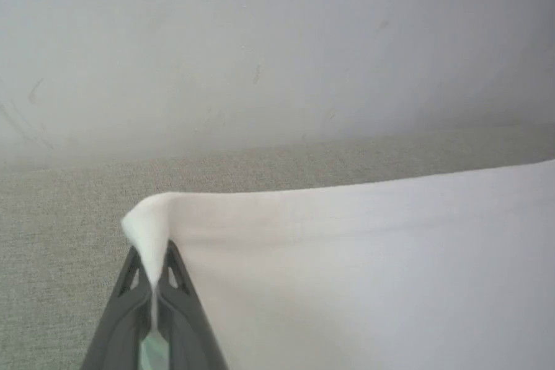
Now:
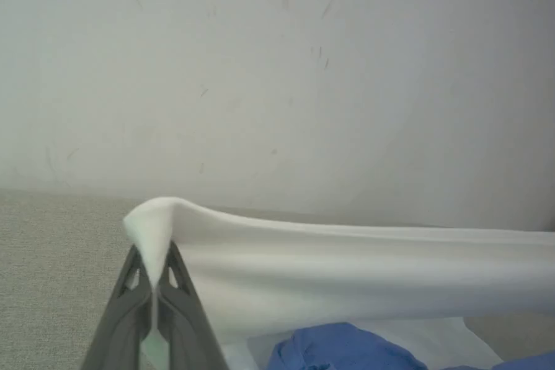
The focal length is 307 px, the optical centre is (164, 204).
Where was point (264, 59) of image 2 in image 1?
out of view
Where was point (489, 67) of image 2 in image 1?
out of view
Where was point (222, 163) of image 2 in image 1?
[286, 76]
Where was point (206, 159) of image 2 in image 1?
[257, 73]
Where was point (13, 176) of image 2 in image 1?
out of view
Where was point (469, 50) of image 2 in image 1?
out of view
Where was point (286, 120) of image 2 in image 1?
out of view
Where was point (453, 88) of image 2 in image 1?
out of view
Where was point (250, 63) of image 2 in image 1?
out of view
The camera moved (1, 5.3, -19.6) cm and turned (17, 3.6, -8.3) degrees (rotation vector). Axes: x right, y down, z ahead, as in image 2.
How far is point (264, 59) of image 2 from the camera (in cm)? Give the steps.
Same point in image 1: out of view, so can't triangulate
Depth ≈ 42.4 cm
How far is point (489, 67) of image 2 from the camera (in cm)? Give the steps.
Same point in image 1: out of view, so can't triangulate
Depth ≈ 44.3 cm
